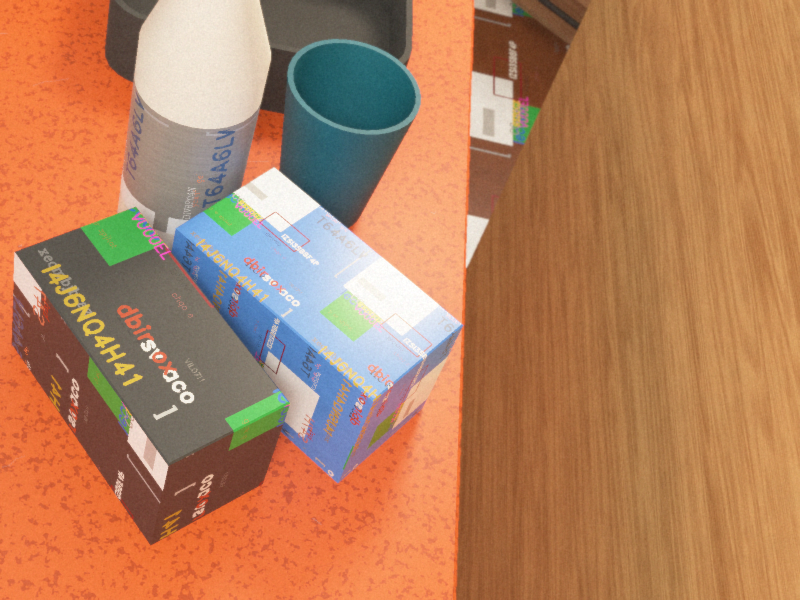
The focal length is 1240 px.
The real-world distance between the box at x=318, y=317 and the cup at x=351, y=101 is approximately 175 millimetres.
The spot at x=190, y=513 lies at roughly 558 millimetres from the camera.
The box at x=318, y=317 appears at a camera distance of 567 millimetres.
